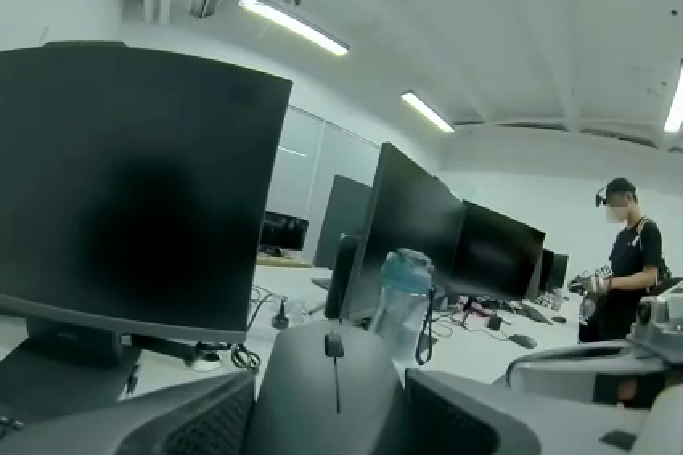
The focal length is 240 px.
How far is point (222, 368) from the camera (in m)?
0.378
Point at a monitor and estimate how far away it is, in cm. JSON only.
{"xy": [347, 196], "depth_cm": 80.5}
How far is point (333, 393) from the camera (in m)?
0.081
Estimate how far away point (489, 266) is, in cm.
90.4
